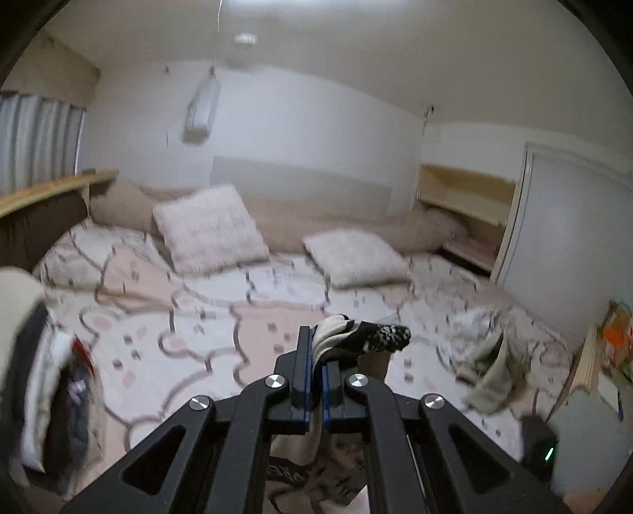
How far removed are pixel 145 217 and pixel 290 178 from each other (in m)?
0.816

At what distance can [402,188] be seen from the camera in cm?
161.7

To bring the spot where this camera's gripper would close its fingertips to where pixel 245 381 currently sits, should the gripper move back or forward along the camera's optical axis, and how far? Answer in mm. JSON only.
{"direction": "forward", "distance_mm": 296}

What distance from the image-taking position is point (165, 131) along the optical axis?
0.946 m

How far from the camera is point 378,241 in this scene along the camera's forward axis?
1048 millimetres

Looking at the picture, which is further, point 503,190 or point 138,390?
point 503,190

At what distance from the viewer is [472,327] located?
553mm

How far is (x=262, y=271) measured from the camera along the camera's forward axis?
3.007ft

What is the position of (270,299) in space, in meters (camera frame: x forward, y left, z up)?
(0.735, 0.132, -0.088)

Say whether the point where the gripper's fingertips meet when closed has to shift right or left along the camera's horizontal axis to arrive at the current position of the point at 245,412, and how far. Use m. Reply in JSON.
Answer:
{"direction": "left", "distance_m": 0.020}

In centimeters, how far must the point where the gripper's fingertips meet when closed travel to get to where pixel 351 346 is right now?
3.6

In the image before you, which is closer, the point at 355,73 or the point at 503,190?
the point at 355,73

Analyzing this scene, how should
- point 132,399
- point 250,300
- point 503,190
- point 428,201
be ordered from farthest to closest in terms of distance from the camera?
point 428,201, point 503,190, point 250,300, point 132,399

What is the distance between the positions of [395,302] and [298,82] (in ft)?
4.188

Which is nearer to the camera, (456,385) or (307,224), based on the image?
(456,385)

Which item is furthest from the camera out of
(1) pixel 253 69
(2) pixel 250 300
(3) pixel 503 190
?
(3) pixel 503 190

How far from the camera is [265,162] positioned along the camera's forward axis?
1228 mm

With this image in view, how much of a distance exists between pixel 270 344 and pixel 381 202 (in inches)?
53.56

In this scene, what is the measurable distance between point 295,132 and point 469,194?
1.329 m

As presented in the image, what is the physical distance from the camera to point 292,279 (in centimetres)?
89.4

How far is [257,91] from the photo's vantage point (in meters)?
1.037

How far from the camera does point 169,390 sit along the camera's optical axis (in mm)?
353

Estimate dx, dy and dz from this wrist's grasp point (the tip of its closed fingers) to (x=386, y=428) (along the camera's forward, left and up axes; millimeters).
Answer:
(-76, -20, -9)

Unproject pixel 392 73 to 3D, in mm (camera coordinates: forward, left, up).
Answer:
(886, -400, 1007)

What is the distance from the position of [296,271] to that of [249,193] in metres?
0.600

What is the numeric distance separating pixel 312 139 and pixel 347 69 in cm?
47.4

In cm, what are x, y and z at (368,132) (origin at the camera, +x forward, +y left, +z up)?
(136.3, -35.7, 89.6)
